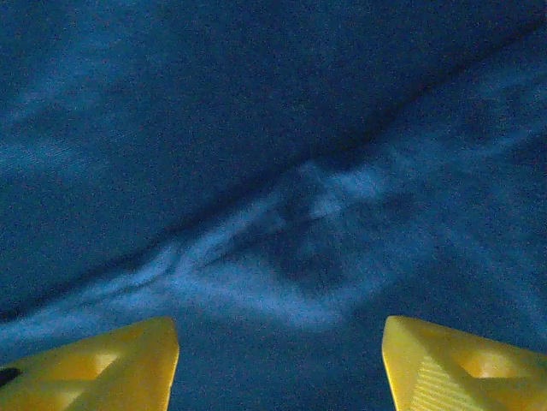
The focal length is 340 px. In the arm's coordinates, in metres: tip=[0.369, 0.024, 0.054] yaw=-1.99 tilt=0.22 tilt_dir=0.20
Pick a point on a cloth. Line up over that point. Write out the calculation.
Cloth: pixel (299, 232)
Spot straight below the gripper: (291, 273)
Gap right in the picture: about 0.003 m
Gap up in the picture: about 0.017 m
Picture right, in the arm's axes = (cos(yaw), sin(yaw)) = (cos(-1.99), sin(-1.99)) = (-0.407, -0.913)
Picture up, in the arm's axes = (-sin(yaw), cos(yaw)) = (0.913, -0.407)
Move = gap right * picture right + gap up * picture up = 0.003 * (-0.407, -0.913) + 0.017 * (0.913, -0.407) = (0.014, -0.010) m
New position = tip + move = (0.369, 0.024) + (0.014, -0.010) = (0.383, 0.014) m
Distance to move = sqrt(0.014^2 + (-0.010)^2) = 0.017 m
Lined up before the move (within 0.02 m)? 0.017 < 0.02, so yes
